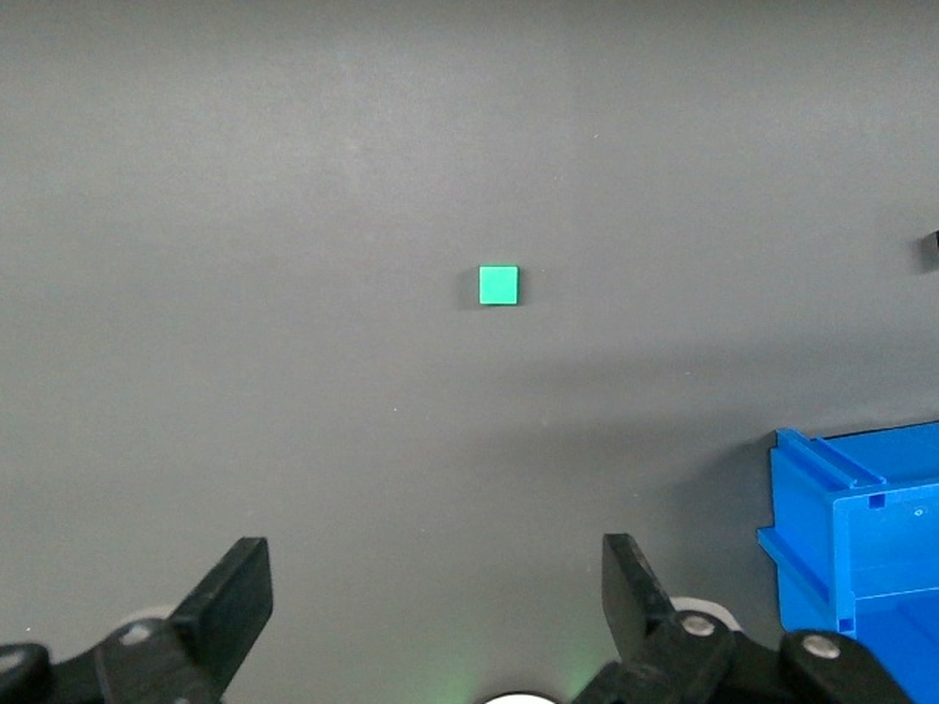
**For the green cube, is its width over 5.5 centimeters?**
No

